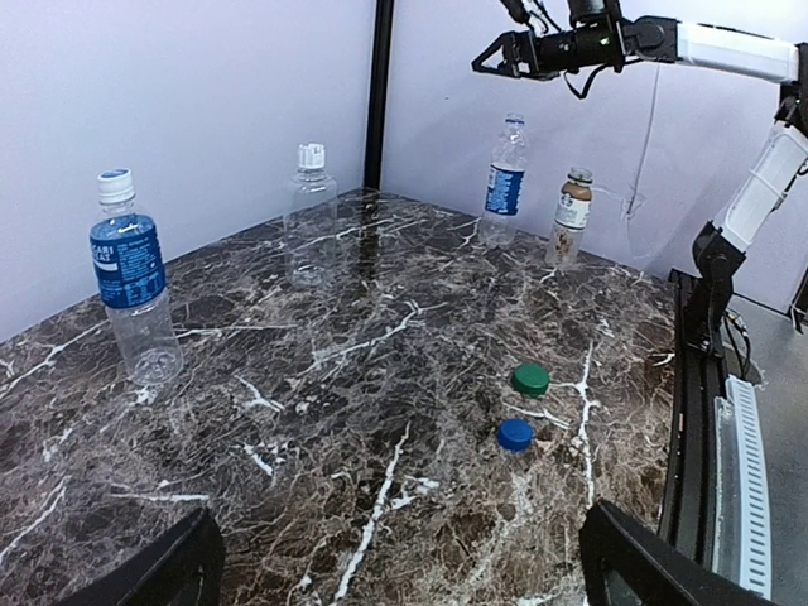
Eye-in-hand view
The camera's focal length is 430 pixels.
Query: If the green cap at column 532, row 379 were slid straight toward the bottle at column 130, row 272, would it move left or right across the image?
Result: Left
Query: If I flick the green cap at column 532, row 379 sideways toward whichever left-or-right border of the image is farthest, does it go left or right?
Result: Left
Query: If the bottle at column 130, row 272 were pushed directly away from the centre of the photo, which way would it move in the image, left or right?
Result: Left
